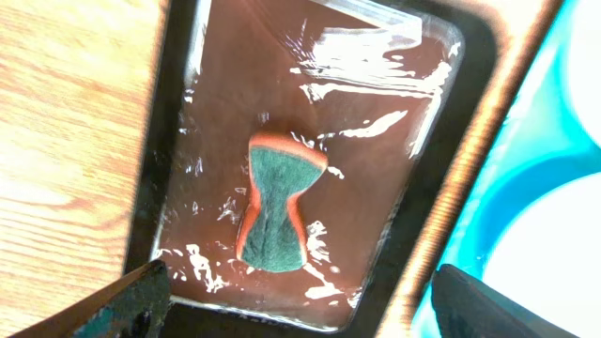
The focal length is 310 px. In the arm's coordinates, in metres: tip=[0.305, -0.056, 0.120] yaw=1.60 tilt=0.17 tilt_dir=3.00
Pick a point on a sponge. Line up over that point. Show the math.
Sponge: at (286, 167)
Where the gripper would land: (295, 176)
Error right in the image ≈ -0.006 m
Error up in the image ≈ 0.006 m
Image right, in the arm's axes = (cos(yaw), sin(yaw)) = (cos(1.60), sin(1.60)) = (-0.029, 1.000)
Image up, in the arm's axes = (-sin(yaw), cos(yaw)) = (-1.000, -0.029)
Move = error right * image right + error up * image up = -0.006 * (-0.029, 1.000) + 0.006 * (-1.000, -0.029) = (-0.006, -0.006) m
Goal = tip + move = (0.305, -0.056) + (-0.006, -0.006) = (0.299, -0.062) m
Distance to move = sqrt((-0.006)^2 + (-0.006)^2) = 0.008 m
Lined up already (within 0.02 m)? 0.008 < 0.02, so yes
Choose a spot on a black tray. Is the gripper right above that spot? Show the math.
Black tray: at (191, 322)
Where the gripper would land: (295, 176)
Error right in the image ≈ -0.083 m
Error up in the image ≈ -0.128 m
Image right, in the arm's axes = (cos(yaw), sin(yaw)) = (cos(1.60), sin(1.60)) = (-0.029, 1.000)
Image up, in the arm's axes = (-sin(yaw), cos(yaw)) = (-1.000, -0.029)
Move = error right * image right + error up * image up = -0.083 * (-0.029, 1.000) + (-0.128) * (-1.000, -0.029) = (0.130, -0.079) m
Goal = tip + move = (0.305, -0.056) + (0.130, -0.079) = (0.435, -0.135) m
Distance to move = sqrt(0.130^2 + (-0.079)^2) = 0.152 m
Lined up (within 0.02 m)? 0.152 >= 0.02, so no
